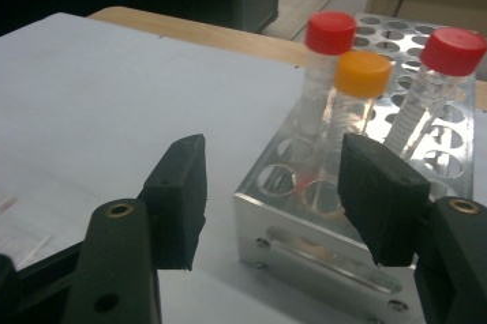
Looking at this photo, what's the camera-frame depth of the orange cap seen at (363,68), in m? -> around 0.112 m
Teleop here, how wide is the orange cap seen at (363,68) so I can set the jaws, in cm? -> around 2.0 cm
